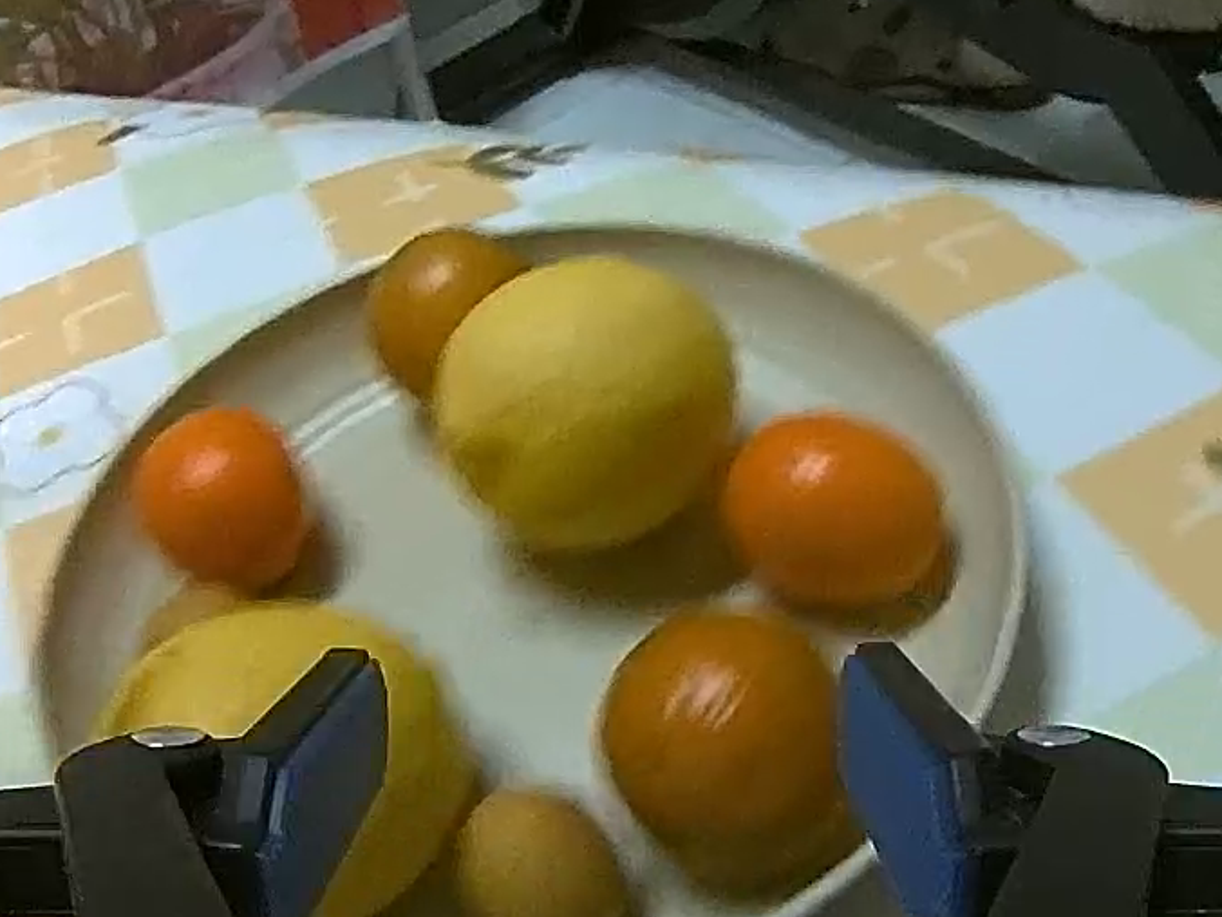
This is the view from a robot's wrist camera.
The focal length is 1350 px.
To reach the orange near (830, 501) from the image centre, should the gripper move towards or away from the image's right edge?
towards
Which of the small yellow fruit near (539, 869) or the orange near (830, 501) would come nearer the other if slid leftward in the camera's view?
the orange
